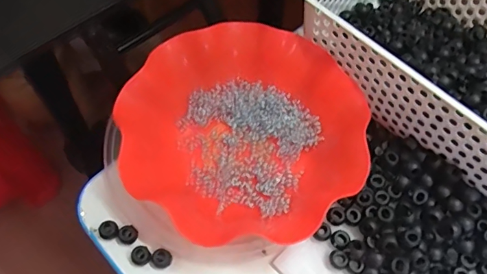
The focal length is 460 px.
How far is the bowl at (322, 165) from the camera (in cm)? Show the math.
Edges: (112, 116), (370, 116)
True size ≈ 25.0 cm
Size in the image = 370 - 112 = 258 px
Distance = focal length × true size / size in the image = 460 × 25.0 / 258 = 44.6 cm
